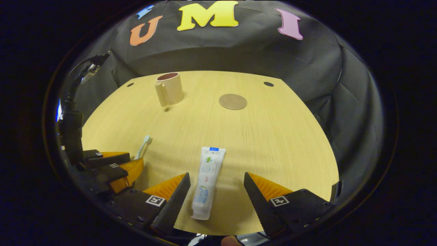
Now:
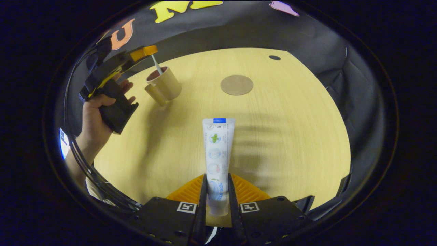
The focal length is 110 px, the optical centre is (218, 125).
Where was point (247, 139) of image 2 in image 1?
[238, 145]
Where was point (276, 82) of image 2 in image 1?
[267, 104]
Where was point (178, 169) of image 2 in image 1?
[167, 167]
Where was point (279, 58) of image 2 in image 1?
[272, 85]
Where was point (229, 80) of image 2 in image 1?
[227, 97]
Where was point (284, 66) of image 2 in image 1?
[276, 92]
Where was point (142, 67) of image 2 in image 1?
[150, 72]
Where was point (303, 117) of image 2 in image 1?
[288, 133]
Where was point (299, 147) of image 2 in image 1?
[285, 156]
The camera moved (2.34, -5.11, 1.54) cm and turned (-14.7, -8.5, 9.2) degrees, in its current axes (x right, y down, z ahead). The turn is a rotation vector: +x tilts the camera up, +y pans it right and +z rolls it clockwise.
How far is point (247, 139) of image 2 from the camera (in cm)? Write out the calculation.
Match in image 1: (238, 145)
Lens distortion: small
Corrected for the turn = (238, 145) rotated by (14.7, 8.5, -9.2) degrees = (256, 112)
Disparity in y = 112 - 139 = -27 px
Pixels from centre = 112 - 125 = -13 px
Depth = (focal length * move down - pixels from centre * move ahead) / disparity = (110 * (-5.11) - (-13) * 1.54) / (-27) = (-562.1 - (-20.02)) / (-27) = -542.08 / (-27) = 20.1 cm
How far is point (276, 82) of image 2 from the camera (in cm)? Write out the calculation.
Match in image 1: (267, 104)
Lens distortion: too large to triangulate
Depth by eye ~ 26.6 cm
